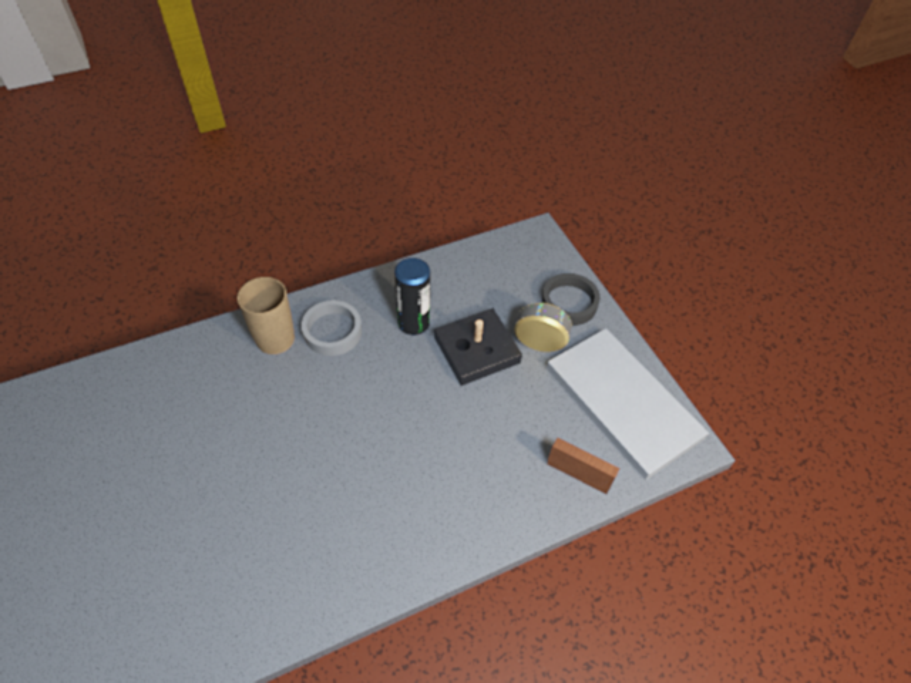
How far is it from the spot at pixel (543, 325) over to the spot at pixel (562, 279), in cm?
15.6 cm
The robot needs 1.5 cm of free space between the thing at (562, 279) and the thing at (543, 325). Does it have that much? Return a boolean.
true
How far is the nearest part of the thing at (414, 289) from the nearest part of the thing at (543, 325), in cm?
13.6 cm
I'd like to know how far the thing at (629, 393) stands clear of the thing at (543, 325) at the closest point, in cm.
0.7 cm
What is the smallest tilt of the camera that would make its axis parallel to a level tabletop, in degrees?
54°
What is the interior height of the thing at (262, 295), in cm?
10.6 cm
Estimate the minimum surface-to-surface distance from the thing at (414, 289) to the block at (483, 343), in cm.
1.7 cm
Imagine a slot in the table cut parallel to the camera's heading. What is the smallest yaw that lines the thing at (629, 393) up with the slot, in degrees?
37°
